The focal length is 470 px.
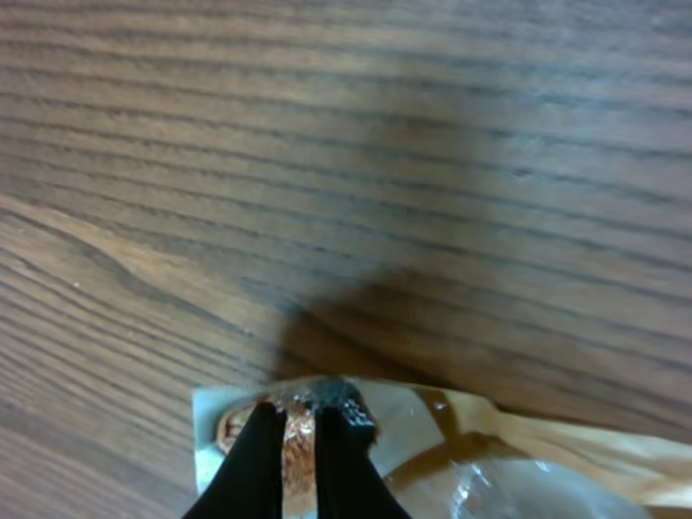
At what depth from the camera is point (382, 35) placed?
0.115 m

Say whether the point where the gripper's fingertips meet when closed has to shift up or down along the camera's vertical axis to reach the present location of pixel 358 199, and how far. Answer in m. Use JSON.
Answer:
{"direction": "up", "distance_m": 0.050}

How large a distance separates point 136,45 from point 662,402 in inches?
6.49

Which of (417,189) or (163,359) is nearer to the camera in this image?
(417,189)

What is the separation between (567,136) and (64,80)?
0.138 m

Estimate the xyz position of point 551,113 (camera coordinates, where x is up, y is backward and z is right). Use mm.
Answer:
(34, -112, 48)

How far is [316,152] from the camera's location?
0.402 feet

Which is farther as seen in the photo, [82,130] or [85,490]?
[85,490]

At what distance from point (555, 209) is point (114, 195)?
0.395ft

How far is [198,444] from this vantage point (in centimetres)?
14.3

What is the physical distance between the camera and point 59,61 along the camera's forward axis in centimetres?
13.0

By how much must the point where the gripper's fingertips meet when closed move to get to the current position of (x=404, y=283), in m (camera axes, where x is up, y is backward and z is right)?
(0.028, -0.029, 0.023)

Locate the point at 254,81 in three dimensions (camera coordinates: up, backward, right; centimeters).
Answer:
(4.7, -12.2, -2.4)

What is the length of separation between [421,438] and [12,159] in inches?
5.83

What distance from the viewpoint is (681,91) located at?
0.351 feet

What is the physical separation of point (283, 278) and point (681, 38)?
0.107 m

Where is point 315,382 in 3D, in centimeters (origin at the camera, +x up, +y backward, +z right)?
(-3.5, -13.3, -0.9)

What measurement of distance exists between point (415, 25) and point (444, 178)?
0.122 feet

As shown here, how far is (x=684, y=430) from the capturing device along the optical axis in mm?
119

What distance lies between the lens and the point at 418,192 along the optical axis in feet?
0.393

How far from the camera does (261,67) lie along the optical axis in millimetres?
121

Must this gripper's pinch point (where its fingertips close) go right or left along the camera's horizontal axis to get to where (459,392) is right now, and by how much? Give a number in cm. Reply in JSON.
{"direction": "right", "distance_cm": 3.7}

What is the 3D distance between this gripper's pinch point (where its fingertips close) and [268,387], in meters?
0.044

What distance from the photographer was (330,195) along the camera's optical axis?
0.124m

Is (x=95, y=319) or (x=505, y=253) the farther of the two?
(x=95, y=319)
